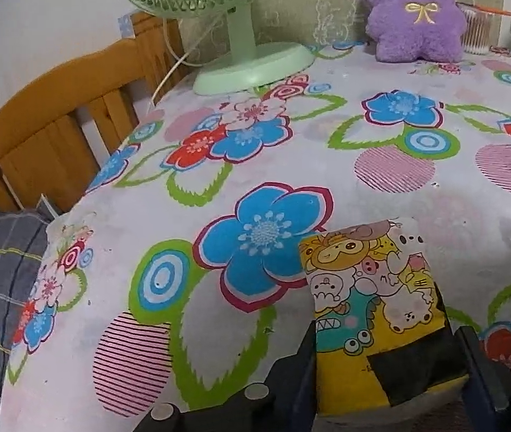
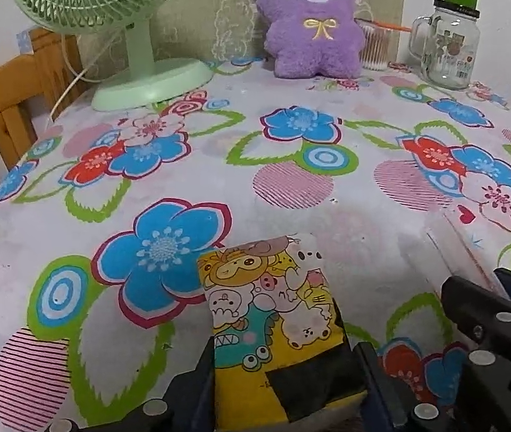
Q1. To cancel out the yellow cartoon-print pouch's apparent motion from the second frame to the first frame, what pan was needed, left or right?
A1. right

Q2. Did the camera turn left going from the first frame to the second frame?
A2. no

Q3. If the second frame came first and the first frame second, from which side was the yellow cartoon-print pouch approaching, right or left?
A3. left

